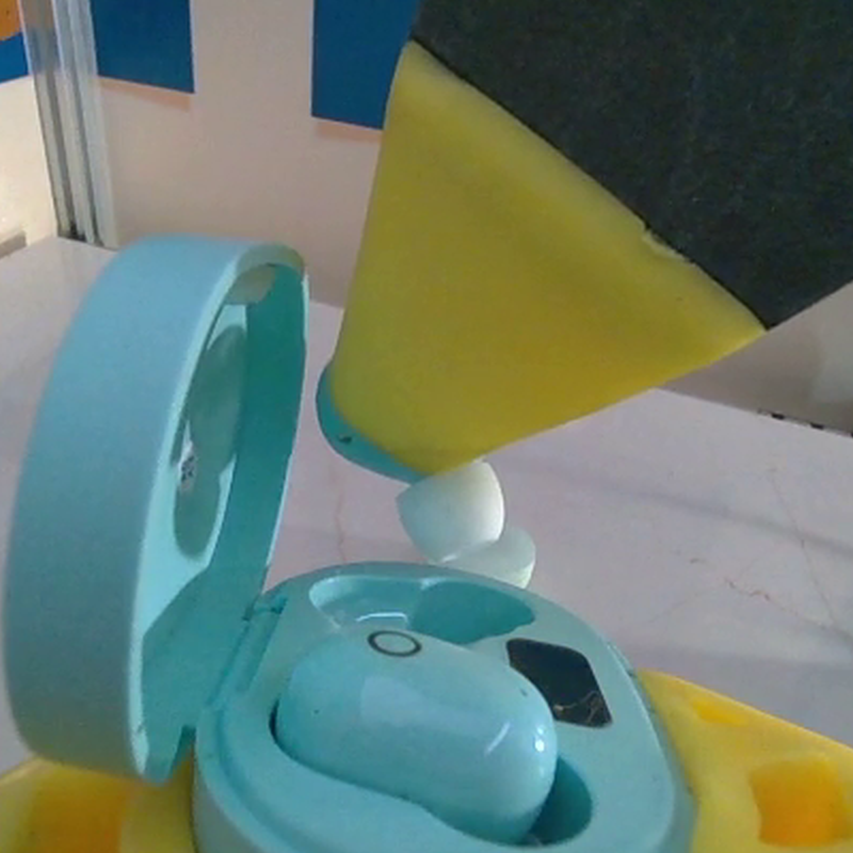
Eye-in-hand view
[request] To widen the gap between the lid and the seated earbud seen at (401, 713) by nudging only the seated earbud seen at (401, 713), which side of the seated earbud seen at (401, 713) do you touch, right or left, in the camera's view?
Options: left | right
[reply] left
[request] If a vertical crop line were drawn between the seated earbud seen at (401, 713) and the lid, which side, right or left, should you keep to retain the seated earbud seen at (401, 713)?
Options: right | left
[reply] right
